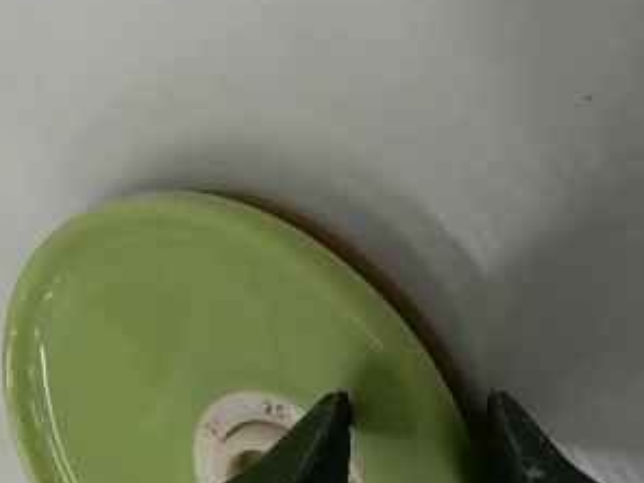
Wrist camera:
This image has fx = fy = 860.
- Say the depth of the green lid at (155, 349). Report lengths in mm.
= 173
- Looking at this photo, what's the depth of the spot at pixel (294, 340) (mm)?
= 151
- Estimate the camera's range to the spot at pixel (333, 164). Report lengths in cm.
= 14.8
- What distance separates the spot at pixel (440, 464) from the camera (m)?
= 0.140
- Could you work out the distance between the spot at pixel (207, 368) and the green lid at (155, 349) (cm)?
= 1.2
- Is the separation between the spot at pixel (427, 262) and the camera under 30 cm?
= yes
